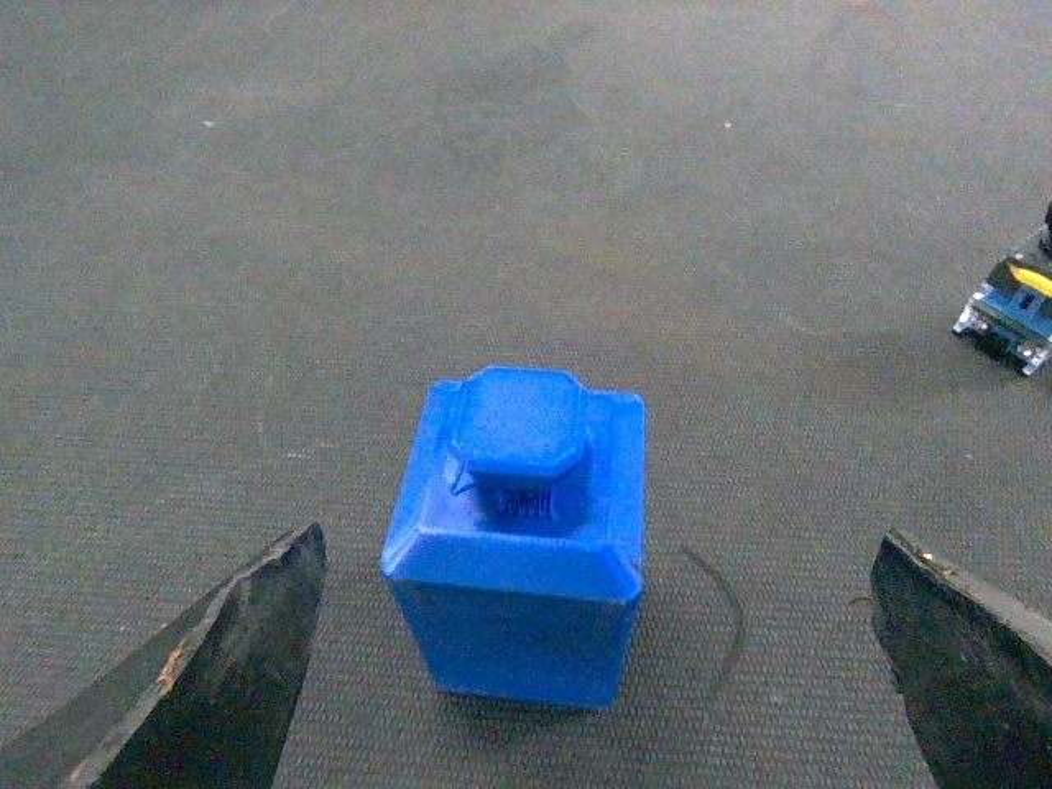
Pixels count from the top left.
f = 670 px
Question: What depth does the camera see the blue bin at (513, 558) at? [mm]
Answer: 113

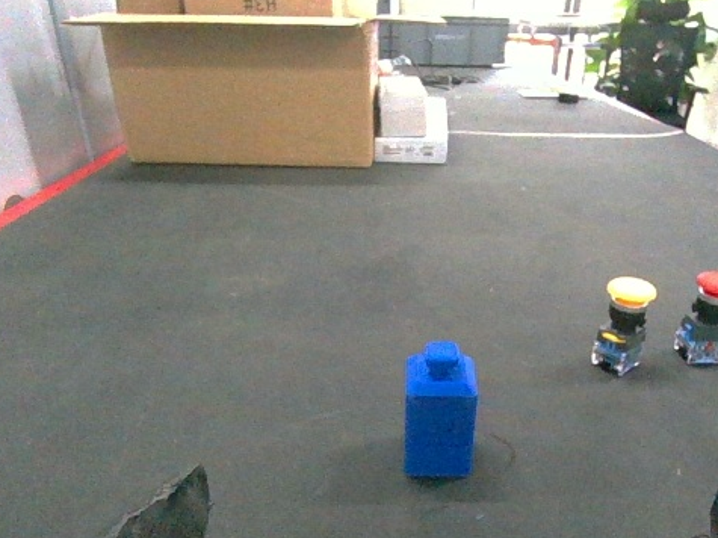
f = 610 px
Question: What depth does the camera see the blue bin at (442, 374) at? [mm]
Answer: 395

